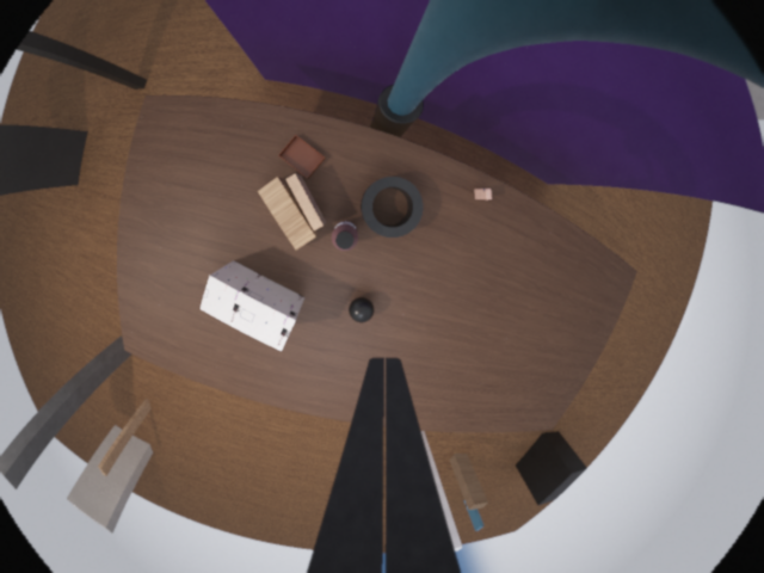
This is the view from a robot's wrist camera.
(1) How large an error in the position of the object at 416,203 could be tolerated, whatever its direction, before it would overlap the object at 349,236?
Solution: 2.2 cm
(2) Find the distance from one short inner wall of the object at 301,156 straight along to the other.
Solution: 7.4 cm
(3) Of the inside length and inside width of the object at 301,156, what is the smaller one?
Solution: 5.0 cm
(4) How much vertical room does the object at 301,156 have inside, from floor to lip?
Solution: 1.2 cm
